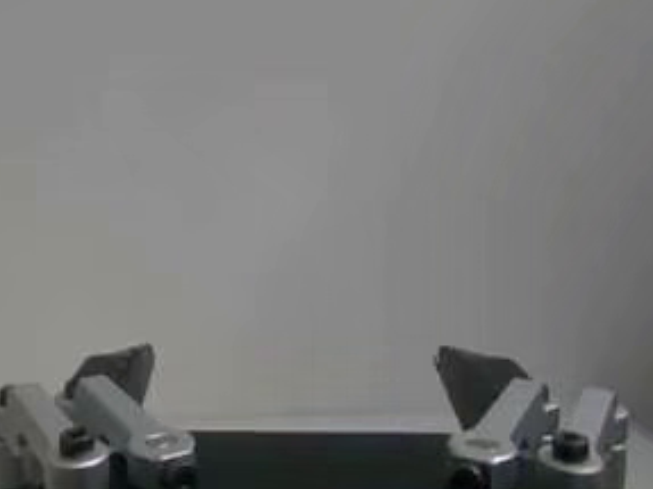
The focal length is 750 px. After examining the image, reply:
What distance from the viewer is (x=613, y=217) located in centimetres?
70.4

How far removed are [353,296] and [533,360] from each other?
0.179 meters

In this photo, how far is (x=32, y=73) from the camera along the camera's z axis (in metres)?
0.611

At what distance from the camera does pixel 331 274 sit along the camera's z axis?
67.2 centimetres

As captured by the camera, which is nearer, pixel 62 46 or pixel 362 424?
pixel 62 46

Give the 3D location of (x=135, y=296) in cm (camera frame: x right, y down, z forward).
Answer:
(-16.9, 4.6, 64.8)

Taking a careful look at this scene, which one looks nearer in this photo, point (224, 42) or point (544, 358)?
point (224, 42)

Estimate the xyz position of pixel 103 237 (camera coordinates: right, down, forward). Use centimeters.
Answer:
(-19.5, -0.6, 63.7)

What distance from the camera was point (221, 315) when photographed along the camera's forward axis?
0.661 m

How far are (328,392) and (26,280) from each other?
286 millimetres

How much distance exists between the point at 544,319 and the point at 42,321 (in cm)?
45.2

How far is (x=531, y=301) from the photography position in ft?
2.307

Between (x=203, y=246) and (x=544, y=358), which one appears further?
(x=544, y=358)

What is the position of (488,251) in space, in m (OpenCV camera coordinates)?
(0.144, 0.005, 0.691)

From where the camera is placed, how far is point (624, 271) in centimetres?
71.3

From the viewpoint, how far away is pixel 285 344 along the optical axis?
0.674 meters

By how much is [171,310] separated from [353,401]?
7.24 inches

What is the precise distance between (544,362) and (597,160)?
0.191 meters

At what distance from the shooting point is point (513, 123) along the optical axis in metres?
0.678

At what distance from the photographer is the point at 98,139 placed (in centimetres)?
62.6

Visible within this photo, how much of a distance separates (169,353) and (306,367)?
0.401 ft
